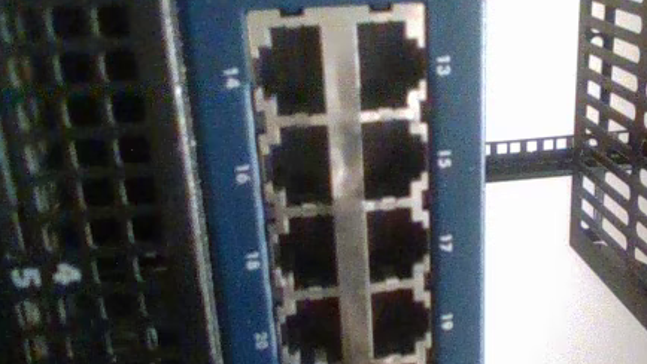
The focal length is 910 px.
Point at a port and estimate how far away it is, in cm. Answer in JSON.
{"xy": [391, 57], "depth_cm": 13.7}
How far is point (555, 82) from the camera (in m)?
2.85
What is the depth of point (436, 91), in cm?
13.9
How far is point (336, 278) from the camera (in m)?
0.15
